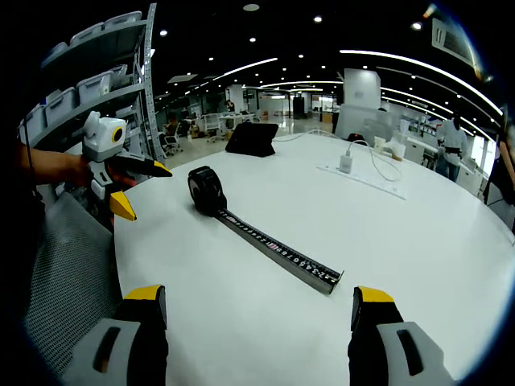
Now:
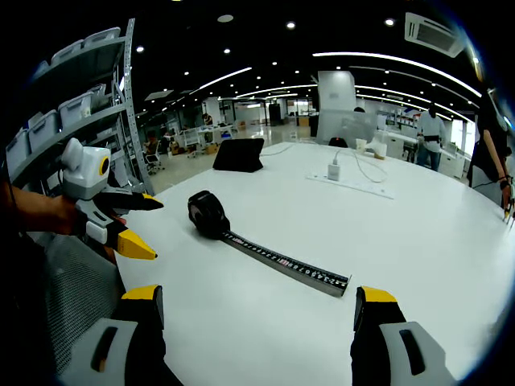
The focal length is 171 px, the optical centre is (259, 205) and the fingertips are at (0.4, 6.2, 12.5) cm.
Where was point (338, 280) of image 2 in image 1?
[328, 274]
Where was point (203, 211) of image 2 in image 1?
[200, 186]
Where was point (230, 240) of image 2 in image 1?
[224, 218]
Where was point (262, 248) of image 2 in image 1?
[254, 229]
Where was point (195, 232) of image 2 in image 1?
[191, 208]
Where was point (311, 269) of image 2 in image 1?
[300, 258]
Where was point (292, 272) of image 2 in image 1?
[280, 258]
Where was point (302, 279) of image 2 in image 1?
[288, 267]
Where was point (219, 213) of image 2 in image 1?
[215, 189]
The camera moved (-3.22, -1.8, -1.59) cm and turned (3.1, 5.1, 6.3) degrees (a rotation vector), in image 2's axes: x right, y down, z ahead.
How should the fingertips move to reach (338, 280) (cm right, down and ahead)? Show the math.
Same point in image 1: (328, 274)
Lens distortion: too large to triangulate
Depth ≈ 19.8 cm
Right of the camera ≈ 10.6 cm
Down from the camera ≈ 10.2 cm
Offset = (right, down, depth) - fingertips = (10.6, 10.2, 19.8) - (0.4, 6.2, 12.5) = (10.2, 4.0, 7.3) cm
Between the fingers? no
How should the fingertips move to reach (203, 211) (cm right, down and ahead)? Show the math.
Same point in image 1: (200, 186)
Lens distortion: small
With the camera's turn undone = (200, 186) rotated by (-3.1, -5.1, -6.3) degrees = (181, 202)
Shift in x = 181 - 203 = -22 px
Pixels from centre = 181 - 259 = -78 px
Depth = (focal length * move right - pixels from centre * move ahead) / shift = (171 * (-3.22) - (-78) * (-1.59)) / (-22) = (-550.62 - 124.02) / (-22) = -674.64 / (-22) = 30.7 cm
Right of the camera ≈ -10.6 cm
Down from the camera ≈ 1.3 cm
Offset = (right, down, depth) - fingertips = (-10.6, 1.3, 30.7) - (0.4, 6.2, 12.5) = (-11.0, -4.9, 18.2) cm
Between the fingers? no
